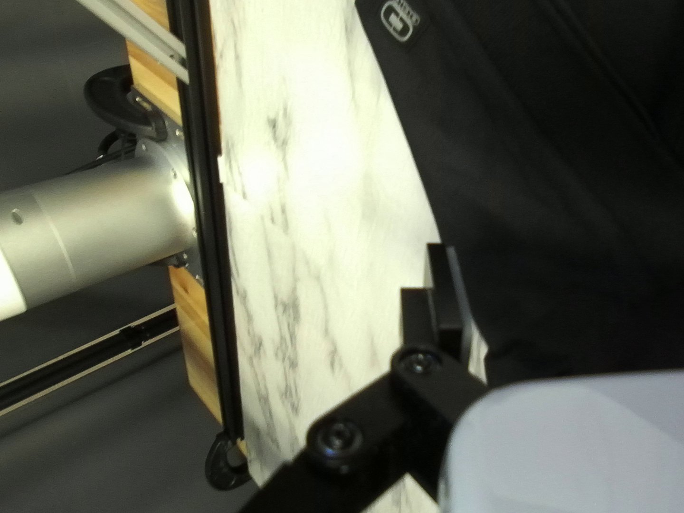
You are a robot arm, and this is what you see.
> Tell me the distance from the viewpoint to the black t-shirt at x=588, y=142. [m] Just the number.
0.168
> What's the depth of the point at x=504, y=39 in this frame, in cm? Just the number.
17.9
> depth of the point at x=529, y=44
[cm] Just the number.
17.3
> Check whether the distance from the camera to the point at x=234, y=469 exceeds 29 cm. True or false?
true
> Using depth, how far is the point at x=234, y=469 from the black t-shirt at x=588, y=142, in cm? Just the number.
67.6
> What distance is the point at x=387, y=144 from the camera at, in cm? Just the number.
25.4
